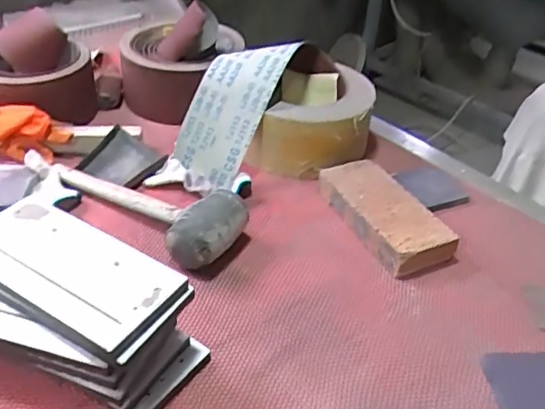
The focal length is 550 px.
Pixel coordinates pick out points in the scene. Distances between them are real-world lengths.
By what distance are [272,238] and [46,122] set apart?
0.423 meters

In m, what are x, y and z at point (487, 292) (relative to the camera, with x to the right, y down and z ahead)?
(0.301, 0.124, 0.777)

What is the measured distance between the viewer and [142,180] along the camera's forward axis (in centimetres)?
93.1

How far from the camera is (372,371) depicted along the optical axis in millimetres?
650

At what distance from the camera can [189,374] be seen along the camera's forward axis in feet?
2.064

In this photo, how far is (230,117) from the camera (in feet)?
3.022

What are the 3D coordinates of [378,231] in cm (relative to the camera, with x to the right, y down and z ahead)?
(15.3, 3.9, 79.9)

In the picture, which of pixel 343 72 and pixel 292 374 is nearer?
pixel 292 374

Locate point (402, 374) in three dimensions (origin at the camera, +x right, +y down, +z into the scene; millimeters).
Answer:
(151, 199, 647)

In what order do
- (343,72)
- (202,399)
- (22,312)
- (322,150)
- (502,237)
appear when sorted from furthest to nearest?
(343,72), (322,150), (502,237), (202,399), (22,312)

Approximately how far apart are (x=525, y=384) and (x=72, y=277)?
0.523 m

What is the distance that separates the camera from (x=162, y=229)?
0.817 m

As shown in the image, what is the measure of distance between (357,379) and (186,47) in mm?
740

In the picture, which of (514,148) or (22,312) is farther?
(514,148)

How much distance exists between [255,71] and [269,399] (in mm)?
548

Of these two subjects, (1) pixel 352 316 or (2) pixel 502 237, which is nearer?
(1) pixel 352 316

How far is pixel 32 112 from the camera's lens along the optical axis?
895 mm

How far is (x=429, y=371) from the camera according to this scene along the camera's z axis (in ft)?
2.139

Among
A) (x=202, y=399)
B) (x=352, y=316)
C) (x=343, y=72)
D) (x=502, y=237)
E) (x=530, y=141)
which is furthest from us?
(x=530, y=141)

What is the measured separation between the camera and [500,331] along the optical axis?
0.714 metres

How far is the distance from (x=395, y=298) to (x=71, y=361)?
1.385 feet

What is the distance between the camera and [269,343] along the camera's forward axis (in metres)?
0.679

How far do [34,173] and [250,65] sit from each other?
0.394 metres
